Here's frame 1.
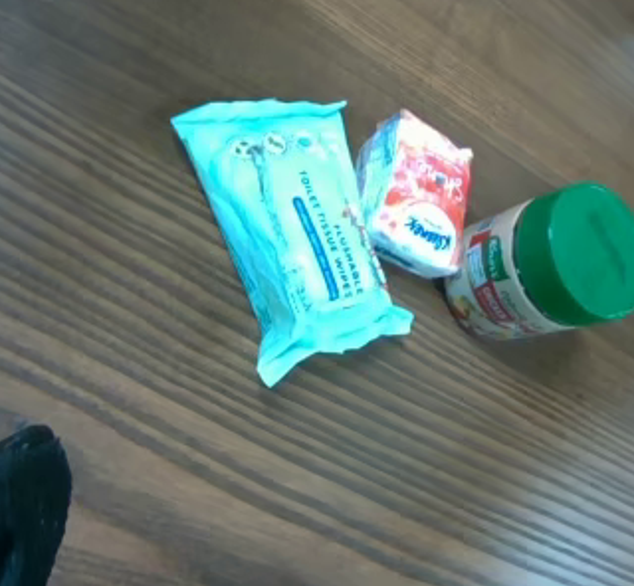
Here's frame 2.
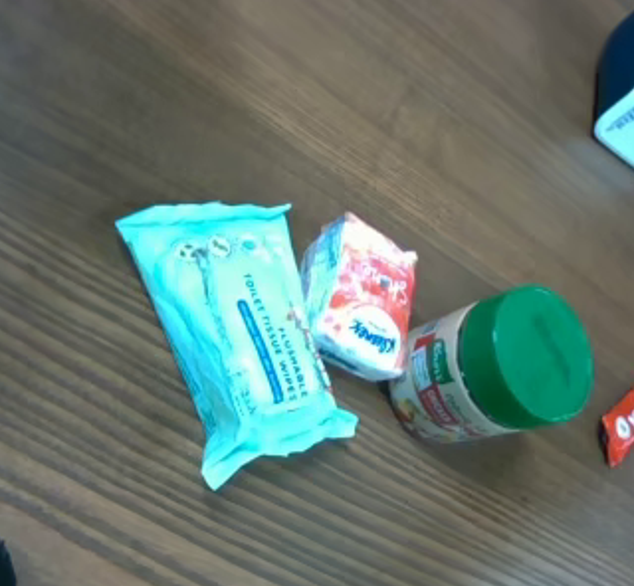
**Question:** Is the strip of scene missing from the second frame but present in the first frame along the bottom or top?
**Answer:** bottom

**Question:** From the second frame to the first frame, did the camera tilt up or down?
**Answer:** down

